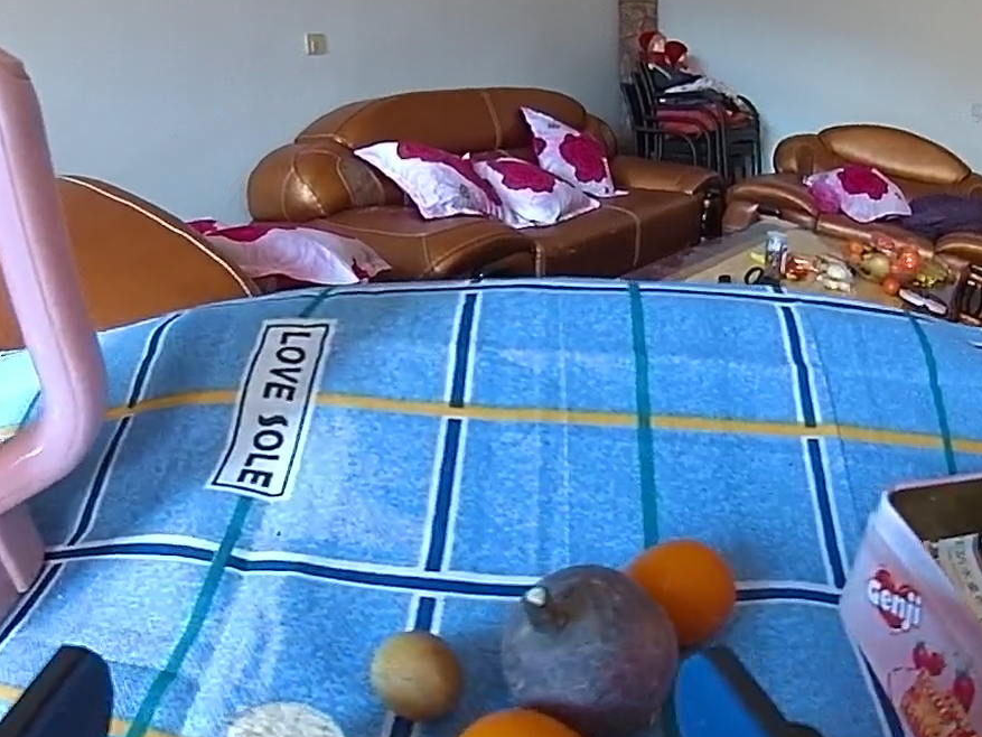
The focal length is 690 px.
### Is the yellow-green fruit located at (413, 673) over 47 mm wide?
No.

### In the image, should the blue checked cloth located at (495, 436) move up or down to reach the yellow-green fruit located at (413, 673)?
Down.

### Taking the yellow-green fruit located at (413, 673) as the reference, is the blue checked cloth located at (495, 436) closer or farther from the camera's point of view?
Farther.

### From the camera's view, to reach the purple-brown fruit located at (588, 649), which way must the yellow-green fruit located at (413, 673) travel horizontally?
Right.

